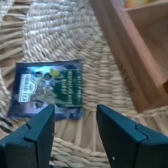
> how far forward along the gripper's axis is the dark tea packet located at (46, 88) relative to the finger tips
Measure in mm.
51 millimeters forward.
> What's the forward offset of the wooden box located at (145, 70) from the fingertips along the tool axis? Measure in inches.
Looks like 0.6 inches.
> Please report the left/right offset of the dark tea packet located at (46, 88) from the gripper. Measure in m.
About 0.029 meters to the left.
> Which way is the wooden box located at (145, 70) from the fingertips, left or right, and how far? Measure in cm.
Should be 5.0 centimeters to the right.
